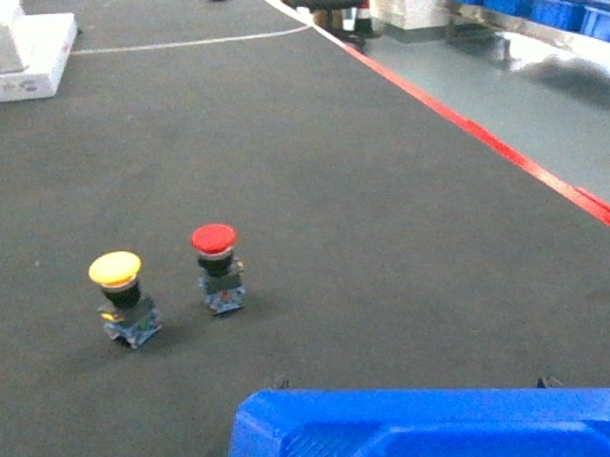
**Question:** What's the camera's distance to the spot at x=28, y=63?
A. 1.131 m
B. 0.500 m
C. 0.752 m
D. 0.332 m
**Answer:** A.

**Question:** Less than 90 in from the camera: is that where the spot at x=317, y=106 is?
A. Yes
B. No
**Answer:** A.

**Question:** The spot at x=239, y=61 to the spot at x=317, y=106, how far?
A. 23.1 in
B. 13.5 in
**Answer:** B.

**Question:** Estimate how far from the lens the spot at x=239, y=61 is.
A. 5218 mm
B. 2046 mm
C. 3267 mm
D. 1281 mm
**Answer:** D.

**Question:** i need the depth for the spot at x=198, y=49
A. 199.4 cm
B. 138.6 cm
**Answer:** B.

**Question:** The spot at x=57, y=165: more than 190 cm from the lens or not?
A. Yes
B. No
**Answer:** B.

